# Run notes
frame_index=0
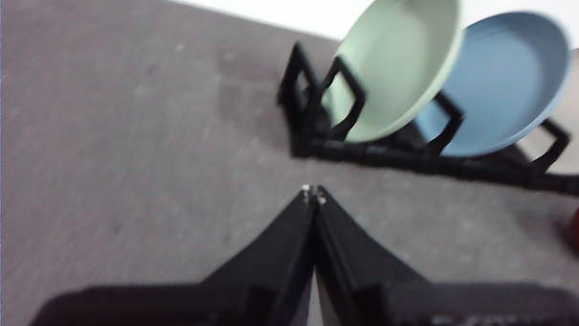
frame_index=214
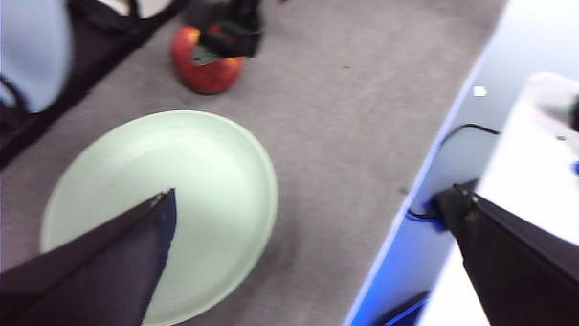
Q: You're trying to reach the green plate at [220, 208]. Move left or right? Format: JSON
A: {"answer": "left"}
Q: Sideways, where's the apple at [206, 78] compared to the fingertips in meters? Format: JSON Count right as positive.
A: {"right_m": -0.112}
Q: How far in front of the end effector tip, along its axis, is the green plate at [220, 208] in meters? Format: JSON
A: {"answer_m": 0.239}
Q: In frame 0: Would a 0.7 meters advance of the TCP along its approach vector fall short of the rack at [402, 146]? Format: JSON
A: {"answer": false}
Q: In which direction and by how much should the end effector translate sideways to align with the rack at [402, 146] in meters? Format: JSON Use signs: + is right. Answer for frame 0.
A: {"right_m": 0.100}
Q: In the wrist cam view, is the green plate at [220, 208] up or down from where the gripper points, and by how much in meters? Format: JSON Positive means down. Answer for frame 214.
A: {"down_m": 0.157}
